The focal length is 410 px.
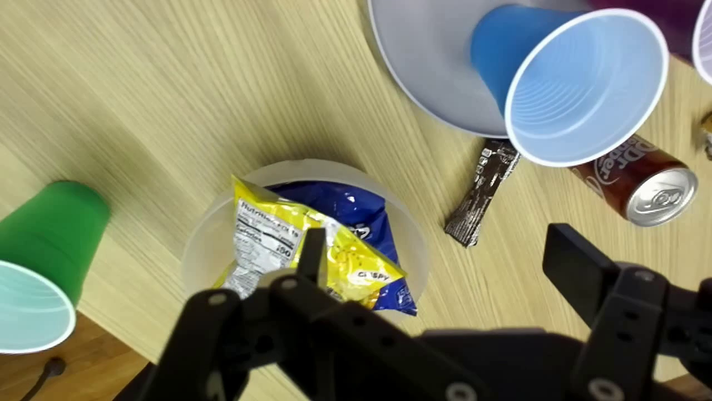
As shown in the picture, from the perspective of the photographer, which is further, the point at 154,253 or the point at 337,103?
the point at 154,253

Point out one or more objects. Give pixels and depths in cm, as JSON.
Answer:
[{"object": "soda can", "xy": [634, 178], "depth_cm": 30.4}, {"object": "yellow snack bag", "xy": [347, 250], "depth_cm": 26.0}, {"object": "brown-wrapped bar", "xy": [481, 195], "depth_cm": 38.1}, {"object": "blue bag", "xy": [347, 204], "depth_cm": 32.0}]

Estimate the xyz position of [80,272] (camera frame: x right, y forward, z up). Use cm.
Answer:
(-20.7, 30.1, -5.7)

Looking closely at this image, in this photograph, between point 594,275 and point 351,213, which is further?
point 351,213

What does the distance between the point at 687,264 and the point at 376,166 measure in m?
0.44

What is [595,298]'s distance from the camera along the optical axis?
5.00 inches

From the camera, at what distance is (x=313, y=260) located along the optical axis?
0.431ft

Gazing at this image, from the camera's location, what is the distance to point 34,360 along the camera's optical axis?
60.62 inches

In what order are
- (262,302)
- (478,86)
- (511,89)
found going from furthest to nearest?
(478,86), (511,89), (262,302)

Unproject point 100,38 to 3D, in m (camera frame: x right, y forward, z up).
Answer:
(-0.189, 0.296, 0.115)

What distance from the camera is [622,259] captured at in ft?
1.64

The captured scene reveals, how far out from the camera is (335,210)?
320mm

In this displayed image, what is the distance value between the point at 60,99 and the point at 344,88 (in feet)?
0.72

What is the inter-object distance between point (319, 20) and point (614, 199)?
0.27m

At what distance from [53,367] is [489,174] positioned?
1.84 m

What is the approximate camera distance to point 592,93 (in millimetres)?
276

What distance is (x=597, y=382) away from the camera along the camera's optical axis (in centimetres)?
7.0

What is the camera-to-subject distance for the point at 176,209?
38.3 cm
